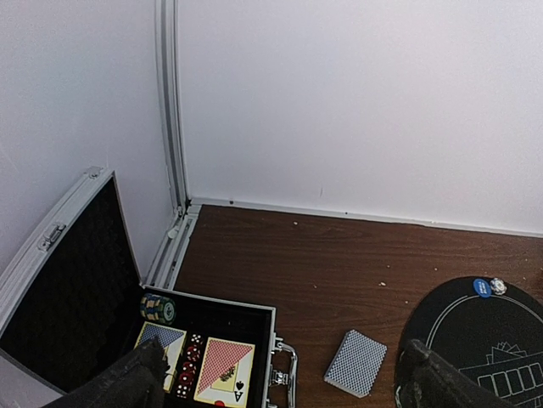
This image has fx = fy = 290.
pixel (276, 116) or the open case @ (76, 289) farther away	Pixel (276, 116).
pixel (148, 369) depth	0.083 m.
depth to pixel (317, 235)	0.568 m.
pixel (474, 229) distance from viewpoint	0.628 m.
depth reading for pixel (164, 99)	0.467 m.
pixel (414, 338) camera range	0.393 m.
